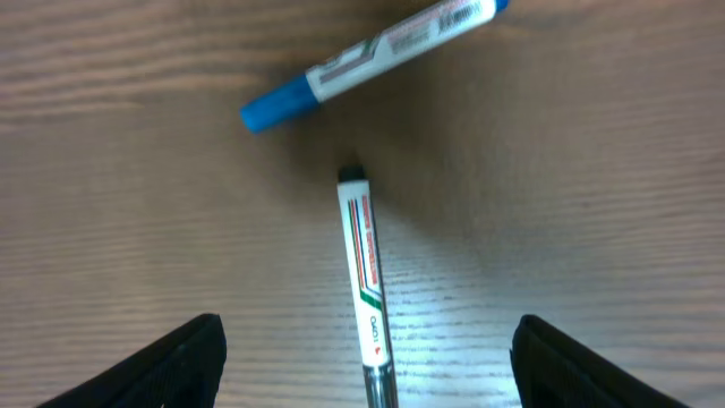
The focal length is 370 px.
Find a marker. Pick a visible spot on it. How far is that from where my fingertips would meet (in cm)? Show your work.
Where the fingertips would meet: at (361, 335), depth ≈ 9.5 cm
Marker: at (454, 16), depth ≈ 17.1 cm
Ahead = object depth - fingertip depth = 17.1 - 9.5 = 7.6 cm
Right of the fingertips ≈ 4.3 cm
Down from the fingertips ≈ -12.2 cm
Distance = sqrt(ahead^2 + right^2 + down^2) = sqrt(7.6^2 + 4.3^2 + (-12.2)^2) = 15.0 cm
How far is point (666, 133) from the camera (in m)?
0.175
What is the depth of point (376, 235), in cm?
19.0
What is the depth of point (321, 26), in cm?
19.2
